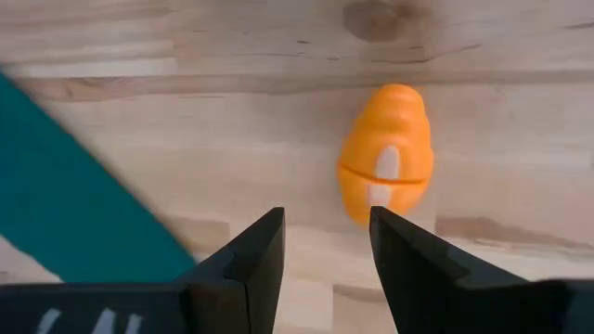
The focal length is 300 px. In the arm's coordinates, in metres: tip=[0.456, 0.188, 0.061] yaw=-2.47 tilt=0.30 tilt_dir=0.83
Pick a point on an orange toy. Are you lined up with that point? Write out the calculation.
Orange toy: pixel (386, 157)
Going straight down, the gripper lands at: (347, 182)
Gap right in the picture ~ 0.017 m
Gap up in the picture ~ 0.015 m
Picture right, in the arm's axes = (cos(yaw), sin(yaw)) = (cos(-2.47), sin(-2.47)) = (-0.783, -0.622)
Picture up, in the arm's axes = (-sin(yaw), cos(yaw)) = (0.622, -0.783)
Move = gap right * picture right + gap up * picture up = 0.017 * (-0.783, -0.622) + 0.015 * (0.622, -0.783) = (-0.004, -0.022) m
Target = tip + move = (0.456, 0.188) + (-0.004, -0.022) = (0.452, 0.166) m
Distance to move = sqrt((-0.004)**2 + (-0.022)**2) = 0.022 m
Lined up (within 0.02 m)? 0.022 >= 0.02, so no
